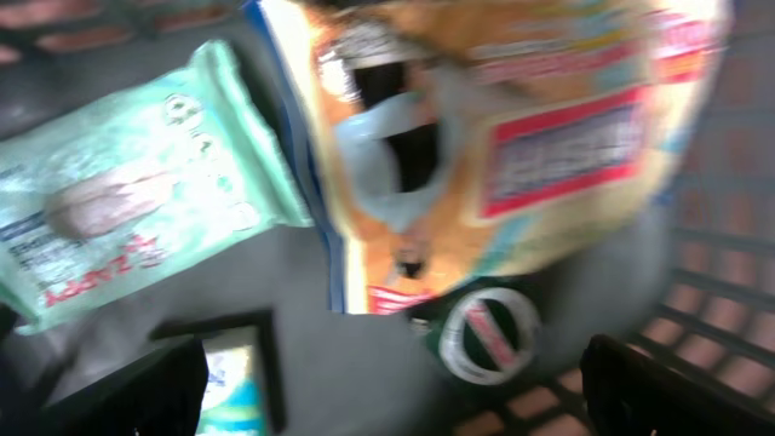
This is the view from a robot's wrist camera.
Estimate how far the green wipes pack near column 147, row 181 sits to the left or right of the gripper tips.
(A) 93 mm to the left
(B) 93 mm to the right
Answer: (A)
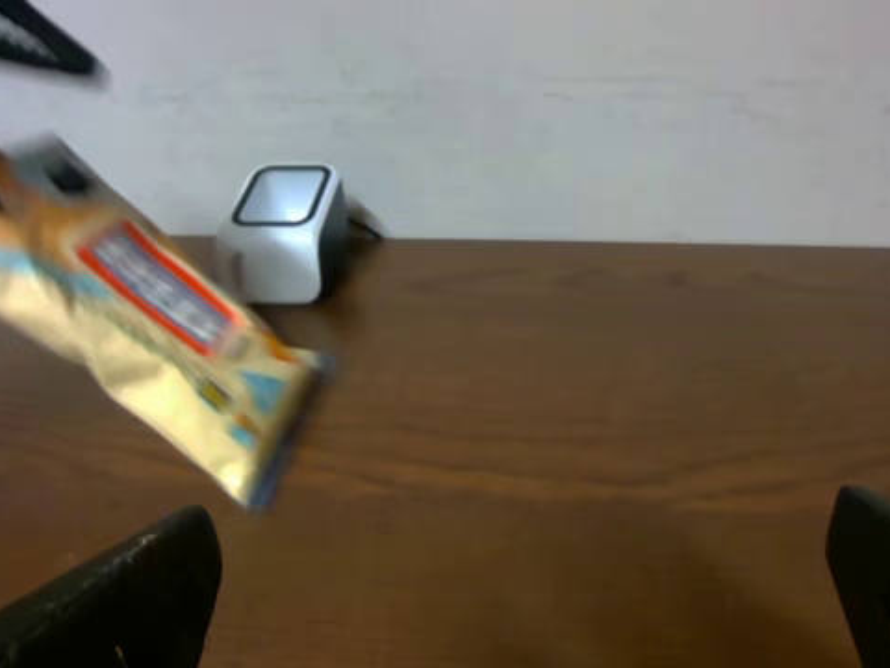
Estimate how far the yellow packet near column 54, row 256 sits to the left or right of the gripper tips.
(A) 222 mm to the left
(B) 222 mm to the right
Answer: (A)
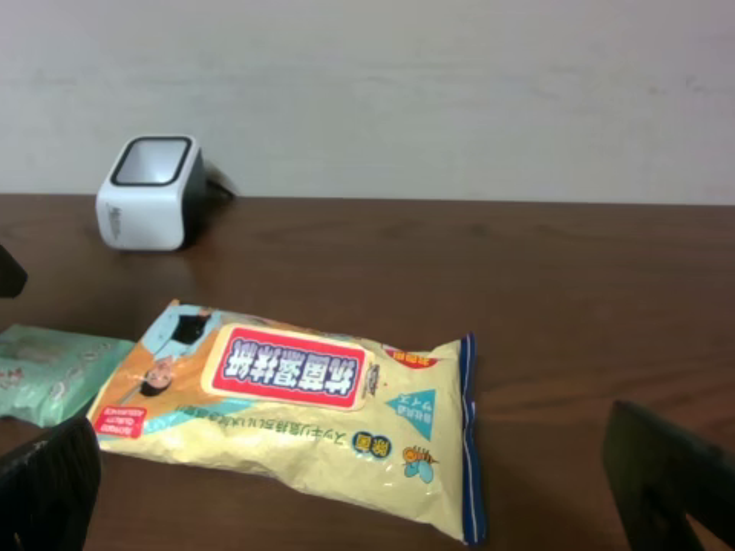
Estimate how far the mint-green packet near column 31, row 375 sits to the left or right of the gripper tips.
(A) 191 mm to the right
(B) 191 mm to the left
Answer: (B)
